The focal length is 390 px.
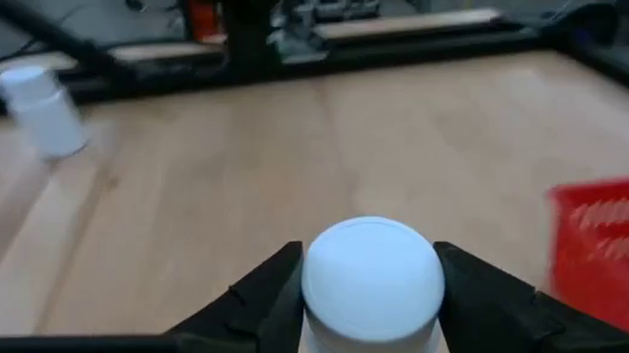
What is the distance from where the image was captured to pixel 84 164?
1.100 feet

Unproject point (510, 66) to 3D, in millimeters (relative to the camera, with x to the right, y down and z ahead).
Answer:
(225, -126, 437)

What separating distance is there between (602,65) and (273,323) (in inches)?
19.21

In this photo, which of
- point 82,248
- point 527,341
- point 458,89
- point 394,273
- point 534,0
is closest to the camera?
point 527,341

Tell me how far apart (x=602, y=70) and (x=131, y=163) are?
0.48 metres

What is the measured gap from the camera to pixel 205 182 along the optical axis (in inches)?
11.96

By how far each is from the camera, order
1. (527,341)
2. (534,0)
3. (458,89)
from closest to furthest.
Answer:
(527,341), (458,89), (534,0)

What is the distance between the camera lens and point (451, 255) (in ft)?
0.30

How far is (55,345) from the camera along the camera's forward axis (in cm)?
3.5

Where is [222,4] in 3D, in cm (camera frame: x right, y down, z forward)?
(-9.4, -17.7, 40.5)

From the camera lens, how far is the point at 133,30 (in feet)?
10.28

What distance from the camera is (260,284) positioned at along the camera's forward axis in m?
0.08

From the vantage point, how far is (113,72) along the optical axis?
41.2cm

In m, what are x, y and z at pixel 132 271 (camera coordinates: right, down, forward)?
(-0.111, 0.058, 0.237)

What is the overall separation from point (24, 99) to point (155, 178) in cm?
12.1

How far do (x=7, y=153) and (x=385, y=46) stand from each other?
0.40 metres

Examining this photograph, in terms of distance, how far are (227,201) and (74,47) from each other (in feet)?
0.82

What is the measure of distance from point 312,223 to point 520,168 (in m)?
0.17

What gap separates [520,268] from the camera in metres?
0.22

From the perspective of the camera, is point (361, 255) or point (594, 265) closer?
point (361, 255)

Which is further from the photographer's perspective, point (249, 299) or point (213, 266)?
point (213, 266)

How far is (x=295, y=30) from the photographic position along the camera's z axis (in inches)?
19.29

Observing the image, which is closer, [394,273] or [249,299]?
[249,299]
